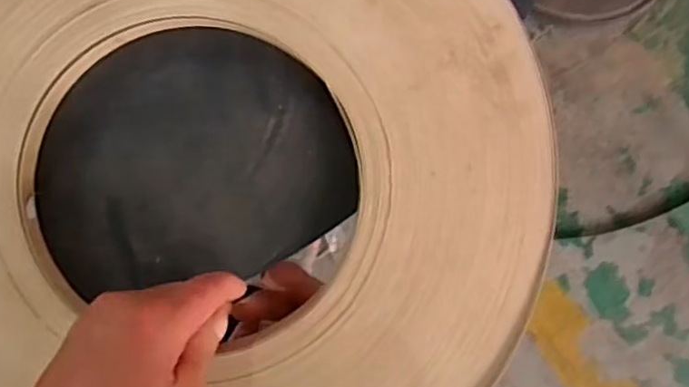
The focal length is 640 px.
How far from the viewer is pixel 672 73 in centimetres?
128.7

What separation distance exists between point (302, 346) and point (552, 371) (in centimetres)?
99.9

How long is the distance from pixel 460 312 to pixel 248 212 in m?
0.14

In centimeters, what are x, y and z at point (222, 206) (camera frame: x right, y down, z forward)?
(-7.4, 0.8, 39.1)

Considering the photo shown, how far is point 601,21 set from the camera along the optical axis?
1.23 m

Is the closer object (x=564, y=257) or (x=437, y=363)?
(x=437, y=363)

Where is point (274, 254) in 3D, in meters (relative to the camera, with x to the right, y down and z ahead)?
(-0.042, 0.037, 0.393)

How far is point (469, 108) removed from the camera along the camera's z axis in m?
0.37

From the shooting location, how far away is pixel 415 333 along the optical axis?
38.0 cm

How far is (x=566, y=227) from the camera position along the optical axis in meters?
1.29

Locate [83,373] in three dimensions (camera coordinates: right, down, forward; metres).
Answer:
(-0.119, 0.083, 0.296)

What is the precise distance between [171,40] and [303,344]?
0.20 m

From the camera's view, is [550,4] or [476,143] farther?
[550,4]

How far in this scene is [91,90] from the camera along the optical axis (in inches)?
15.14

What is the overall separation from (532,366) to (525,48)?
104.5 centimetres

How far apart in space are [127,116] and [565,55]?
3.492ft

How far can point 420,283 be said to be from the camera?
37.7cm

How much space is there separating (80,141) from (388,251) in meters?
0.20

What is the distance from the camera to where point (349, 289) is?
37.7 cm

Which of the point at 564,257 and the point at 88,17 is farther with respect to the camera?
the point at 564,257

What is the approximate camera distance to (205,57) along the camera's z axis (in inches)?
15.21
